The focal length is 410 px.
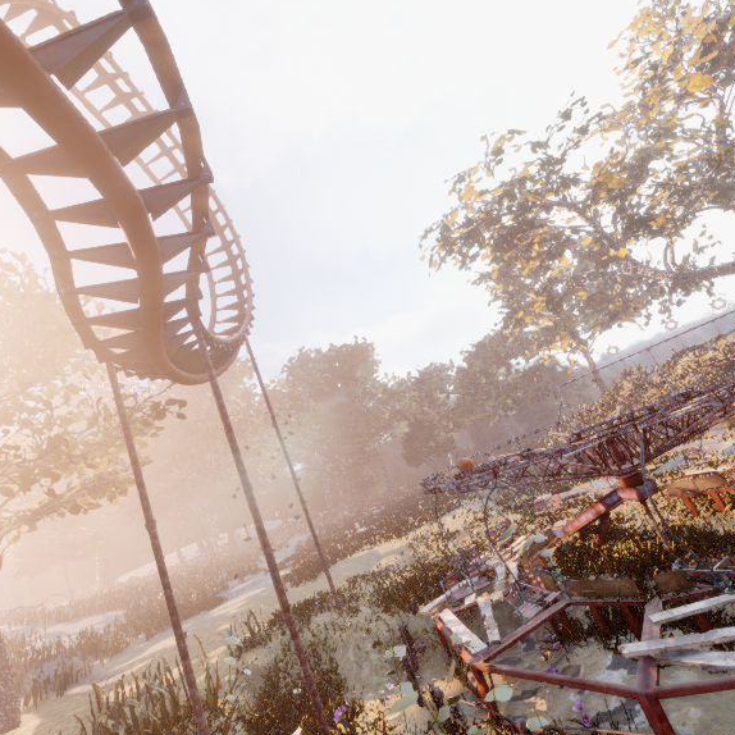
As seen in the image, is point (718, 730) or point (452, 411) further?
point (452, 411)

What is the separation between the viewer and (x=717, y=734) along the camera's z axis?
5469 mm

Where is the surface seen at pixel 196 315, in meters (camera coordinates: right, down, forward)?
(-3.66, -1.09, 8.63)

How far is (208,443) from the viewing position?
60.9 metres

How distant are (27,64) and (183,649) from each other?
9.15 meters

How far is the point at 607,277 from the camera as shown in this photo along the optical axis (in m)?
61.9

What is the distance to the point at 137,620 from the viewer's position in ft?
88.3

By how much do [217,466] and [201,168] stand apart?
55.9 m

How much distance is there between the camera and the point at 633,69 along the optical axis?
44.7 m

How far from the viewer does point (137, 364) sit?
9592 millimetres

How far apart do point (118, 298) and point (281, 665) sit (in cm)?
1198

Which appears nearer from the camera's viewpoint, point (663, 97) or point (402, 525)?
point (402, 525)

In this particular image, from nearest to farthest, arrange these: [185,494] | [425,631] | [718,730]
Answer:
[718,730] → [425,631] → [185,494]

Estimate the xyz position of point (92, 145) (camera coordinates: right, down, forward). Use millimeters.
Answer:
(-2611, -2096, 3862)

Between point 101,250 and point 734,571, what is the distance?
9924mm

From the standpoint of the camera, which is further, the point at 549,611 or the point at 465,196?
the point at 465,196

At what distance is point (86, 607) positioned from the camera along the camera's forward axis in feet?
119

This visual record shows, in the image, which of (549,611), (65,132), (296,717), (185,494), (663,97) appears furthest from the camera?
(185,494)

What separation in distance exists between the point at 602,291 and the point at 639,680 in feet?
203

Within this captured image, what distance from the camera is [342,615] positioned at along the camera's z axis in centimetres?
1432

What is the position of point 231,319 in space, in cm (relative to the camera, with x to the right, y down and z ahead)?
(-686, -236, 2029)

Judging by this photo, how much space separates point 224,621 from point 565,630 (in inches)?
709

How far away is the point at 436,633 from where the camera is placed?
452 inches
